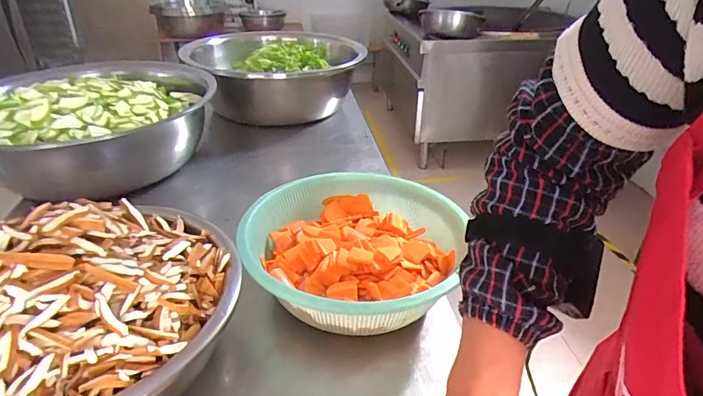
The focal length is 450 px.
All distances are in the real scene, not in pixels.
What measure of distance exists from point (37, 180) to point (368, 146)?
2.490 ft

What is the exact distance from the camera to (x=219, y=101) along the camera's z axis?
1.307m

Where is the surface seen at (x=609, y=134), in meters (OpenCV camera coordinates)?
(0.167, -0.041, 0.290)

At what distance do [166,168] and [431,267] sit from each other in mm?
673

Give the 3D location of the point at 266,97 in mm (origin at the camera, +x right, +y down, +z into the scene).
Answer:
(-243, -285, 1282)

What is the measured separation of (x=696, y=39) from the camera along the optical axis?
206 mm

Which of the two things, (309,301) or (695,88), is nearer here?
(695,88)

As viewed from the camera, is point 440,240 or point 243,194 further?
point 243,194

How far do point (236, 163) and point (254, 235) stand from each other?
40.0cm

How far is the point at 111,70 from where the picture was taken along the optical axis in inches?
48.86

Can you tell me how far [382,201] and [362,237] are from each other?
0.140m

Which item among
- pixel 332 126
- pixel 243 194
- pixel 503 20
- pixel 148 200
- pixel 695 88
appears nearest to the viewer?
pixel 695 88

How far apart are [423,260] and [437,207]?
125 mm

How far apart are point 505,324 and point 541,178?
11.0 centimetres

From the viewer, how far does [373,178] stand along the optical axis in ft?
2.725

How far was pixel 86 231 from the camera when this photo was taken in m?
0.484

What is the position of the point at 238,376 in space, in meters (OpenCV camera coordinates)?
(-0.148, 0.233, 0.588)

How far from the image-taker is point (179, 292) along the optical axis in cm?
52.1

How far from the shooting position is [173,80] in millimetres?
1248

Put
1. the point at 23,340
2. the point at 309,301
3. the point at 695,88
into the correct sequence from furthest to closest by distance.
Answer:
the point at 309,301, the point at 23,340, the point at 695,88

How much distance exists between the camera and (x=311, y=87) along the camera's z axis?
4.189 feet

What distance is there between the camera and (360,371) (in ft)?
1.967

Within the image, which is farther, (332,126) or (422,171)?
(422,171)
